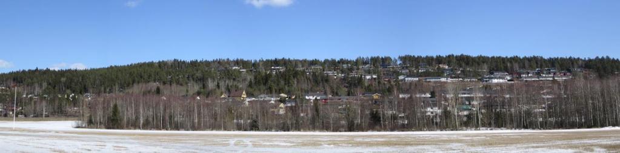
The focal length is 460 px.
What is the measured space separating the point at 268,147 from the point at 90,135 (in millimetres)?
28482

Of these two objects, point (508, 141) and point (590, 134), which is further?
point (590, 134)

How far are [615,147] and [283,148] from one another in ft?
68.2

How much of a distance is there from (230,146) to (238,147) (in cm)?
225

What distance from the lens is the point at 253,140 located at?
42938 mm

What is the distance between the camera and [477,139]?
138 ft

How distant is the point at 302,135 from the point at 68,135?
27.2m

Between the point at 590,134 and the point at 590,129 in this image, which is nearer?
the point at 590,134

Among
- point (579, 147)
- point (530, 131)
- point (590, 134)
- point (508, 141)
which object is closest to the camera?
point (579, 147)

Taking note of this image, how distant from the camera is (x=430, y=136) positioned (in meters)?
51.8

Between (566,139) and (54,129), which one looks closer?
(566,139)

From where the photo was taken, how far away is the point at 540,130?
75688 millimetres

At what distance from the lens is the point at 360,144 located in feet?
116

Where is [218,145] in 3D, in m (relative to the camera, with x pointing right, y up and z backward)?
(-6.96, -5.23, -35.03)

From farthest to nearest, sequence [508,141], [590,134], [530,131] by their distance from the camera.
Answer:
[530,131], [590,134], [508,141]

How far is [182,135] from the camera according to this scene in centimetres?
5584

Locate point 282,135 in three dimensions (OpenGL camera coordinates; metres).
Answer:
(-3.47, -7.35, -57.34)

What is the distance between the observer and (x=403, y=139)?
44.0 m

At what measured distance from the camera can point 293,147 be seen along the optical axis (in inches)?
1293

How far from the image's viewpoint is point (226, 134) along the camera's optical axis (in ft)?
204

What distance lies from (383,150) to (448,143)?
8.92m

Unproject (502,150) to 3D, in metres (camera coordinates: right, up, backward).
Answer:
(11.68, -4.48, -28.02)

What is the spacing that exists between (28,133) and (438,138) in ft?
156
